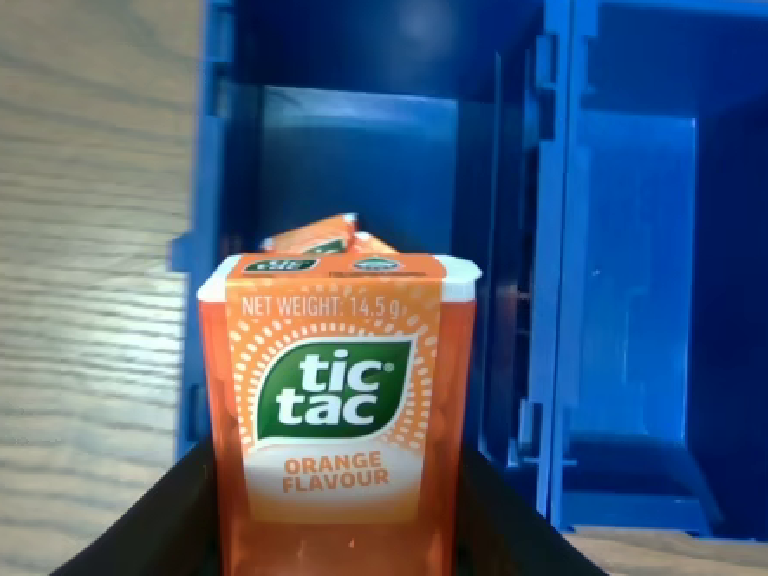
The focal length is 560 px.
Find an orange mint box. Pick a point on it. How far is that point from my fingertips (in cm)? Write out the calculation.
Where the fingertips would meet: pixel (327, 473), depth ≈ 9.6 cm
Orange mint box: pixel (335, 330), depth ≈ 7.4 cm
Forward = object depth - fingertip depth = 7.4 - 9.6 = -2.2 cm
Right of the fingertips ≈ 0.1 cm
Down from the fingertips ≈ -2.7 cm
Total distance = sqrt(forward^2 + right^2 + down^2) = sqrt((-2.2)^2 + 0.1^2 + (-2.7)^2) = 3.5 cm
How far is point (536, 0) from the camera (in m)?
0.159
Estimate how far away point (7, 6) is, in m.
0.228
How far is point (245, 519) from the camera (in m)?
0.079
